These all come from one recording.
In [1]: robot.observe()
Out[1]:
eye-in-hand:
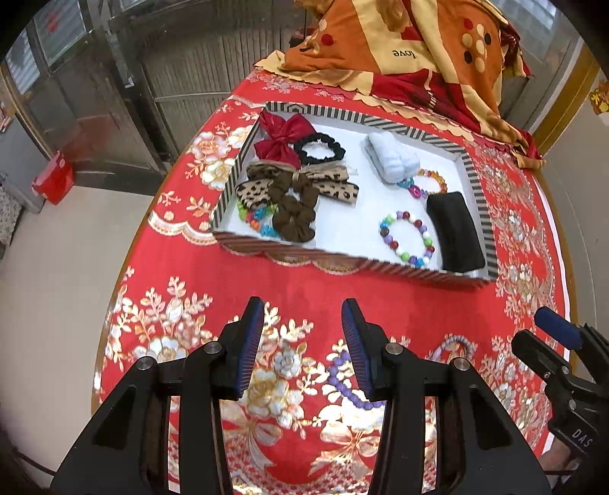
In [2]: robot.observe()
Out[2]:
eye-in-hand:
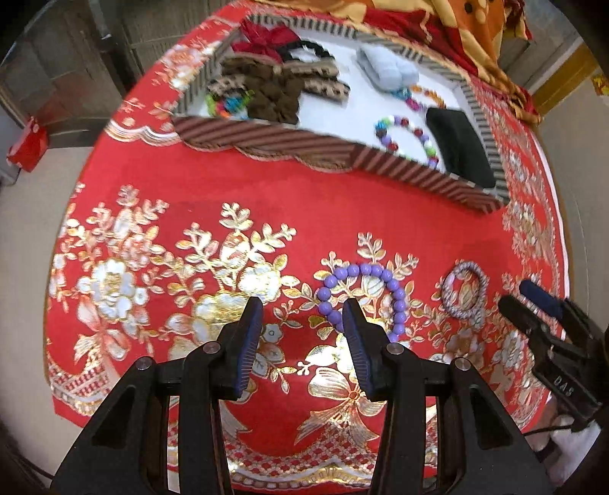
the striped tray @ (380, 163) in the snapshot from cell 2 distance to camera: 171 millimeters
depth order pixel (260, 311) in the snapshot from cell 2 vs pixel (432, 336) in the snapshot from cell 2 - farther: pixel (432, 336) in the snapshot from cell 2
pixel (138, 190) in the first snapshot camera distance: 1231 millimeters
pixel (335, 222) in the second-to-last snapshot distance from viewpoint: 262 millimeters
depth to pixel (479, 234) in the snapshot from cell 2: 198 millimeters
